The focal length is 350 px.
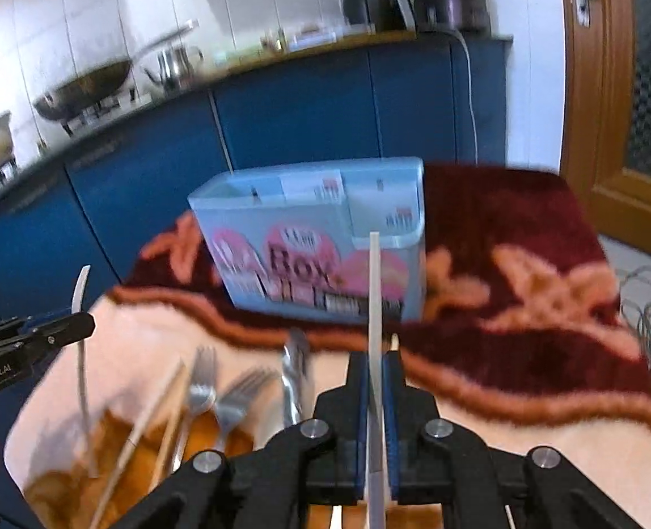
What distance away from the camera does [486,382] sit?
20.3cm

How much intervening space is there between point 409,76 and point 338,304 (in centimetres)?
97.7

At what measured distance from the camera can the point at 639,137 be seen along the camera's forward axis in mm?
801

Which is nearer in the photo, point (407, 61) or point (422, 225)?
point (422, 225)

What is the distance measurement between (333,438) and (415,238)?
0.18 meters

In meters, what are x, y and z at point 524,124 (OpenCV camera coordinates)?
(0.872, -0.646, 1.286)

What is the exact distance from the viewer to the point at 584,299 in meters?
0.24

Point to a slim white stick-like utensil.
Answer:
(375, 299)

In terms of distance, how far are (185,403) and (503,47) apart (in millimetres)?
1606

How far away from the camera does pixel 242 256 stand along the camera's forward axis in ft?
0.93

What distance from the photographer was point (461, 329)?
24.3 cm

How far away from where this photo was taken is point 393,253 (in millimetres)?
235

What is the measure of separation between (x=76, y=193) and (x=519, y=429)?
0.86 meters

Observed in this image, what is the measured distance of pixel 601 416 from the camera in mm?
153

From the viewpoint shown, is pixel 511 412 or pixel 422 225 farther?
pixel 422 225

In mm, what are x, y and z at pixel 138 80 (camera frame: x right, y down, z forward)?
(-665, -623, 947)

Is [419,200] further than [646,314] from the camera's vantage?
No

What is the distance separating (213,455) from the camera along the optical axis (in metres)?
0.07
